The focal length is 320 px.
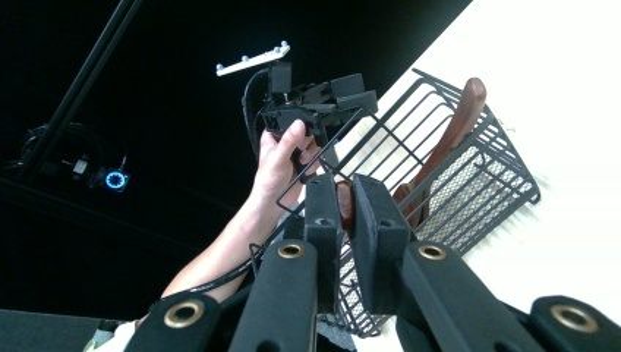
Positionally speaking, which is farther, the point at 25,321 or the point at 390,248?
the point at 25,321

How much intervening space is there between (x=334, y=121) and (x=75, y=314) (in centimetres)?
100.0

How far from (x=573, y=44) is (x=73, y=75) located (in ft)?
3.402

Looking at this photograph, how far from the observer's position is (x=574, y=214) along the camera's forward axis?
0.809ft

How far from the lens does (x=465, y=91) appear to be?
0.168 metres

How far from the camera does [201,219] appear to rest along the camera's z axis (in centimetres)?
125.9

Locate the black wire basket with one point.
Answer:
(469, 182)

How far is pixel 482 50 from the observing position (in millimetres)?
387

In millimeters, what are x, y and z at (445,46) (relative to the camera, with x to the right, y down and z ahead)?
(187, -178, 436)

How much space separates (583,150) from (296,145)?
25.5cm

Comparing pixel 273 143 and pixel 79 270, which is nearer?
pixel 273 143

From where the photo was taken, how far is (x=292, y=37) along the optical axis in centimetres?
93.8

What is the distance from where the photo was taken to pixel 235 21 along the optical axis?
2.870 ft

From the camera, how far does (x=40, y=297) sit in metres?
0.858

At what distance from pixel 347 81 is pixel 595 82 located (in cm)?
24.1

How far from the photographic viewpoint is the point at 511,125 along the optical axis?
31.6 cm

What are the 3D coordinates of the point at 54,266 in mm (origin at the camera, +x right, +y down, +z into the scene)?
(-732, 259, 906)

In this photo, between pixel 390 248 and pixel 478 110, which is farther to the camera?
pixel 478 110
